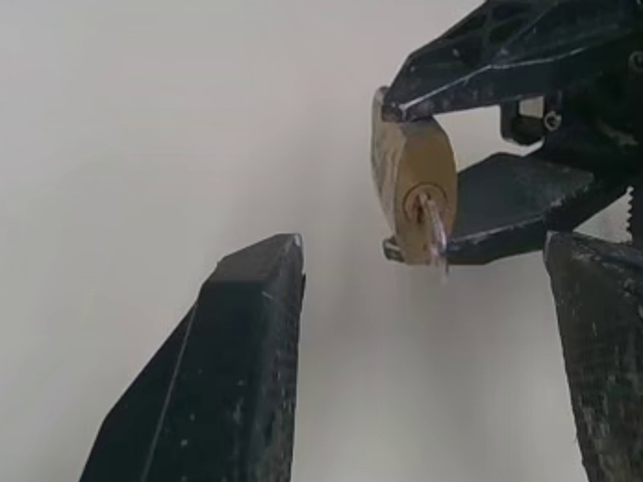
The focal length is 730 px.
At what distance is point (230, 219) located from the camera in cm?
29.2

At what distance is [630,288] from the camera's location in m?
0.075

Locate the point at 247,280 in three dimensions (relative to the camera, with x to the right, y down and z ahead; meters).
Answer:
(-0.008, 0.004, 0.084)

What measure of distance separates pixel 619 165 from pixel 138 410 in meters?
0.132

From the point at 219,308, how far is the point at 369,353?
18.7cm

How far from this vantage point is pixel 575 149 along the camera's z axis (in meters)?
0.168

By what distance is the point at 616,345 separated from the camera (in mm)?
76

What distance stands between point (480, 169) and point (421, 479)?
111 mm

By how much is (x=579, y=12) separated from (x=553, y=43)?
12 mm

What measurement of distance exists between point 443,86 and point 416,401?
150 mm

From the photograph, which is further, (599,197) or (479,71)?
(599,197)

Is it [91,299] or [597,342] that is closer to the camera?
[597,342]

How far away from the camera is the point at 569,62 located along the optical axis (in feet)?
0.454

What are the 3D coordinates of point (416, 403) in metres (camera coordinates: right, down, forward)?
(0.032, 0.054, 0.250)

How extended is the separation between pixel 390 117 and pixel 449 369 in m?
0.156

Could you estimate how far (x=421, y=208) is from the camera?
129 millimetres

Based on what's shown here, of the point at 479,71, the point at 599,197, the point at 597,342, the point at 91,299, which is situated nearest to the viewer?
the point at 597,342

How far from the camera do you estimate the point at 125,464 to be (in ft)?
0.209

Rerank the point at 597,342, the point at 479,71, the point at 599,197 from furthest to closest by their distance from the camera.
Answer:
the point at 599,197
the point at 479,71
the point at 597,342

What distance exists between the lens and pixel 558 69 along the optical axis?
0.450 ft

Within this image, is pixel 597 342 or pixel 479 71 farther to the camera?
pixel 479 71

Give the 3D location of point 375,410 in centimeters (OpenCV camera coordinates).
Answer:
(1.8, 5.5, 24.3)

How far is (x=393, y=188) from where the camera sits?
0.131 metres
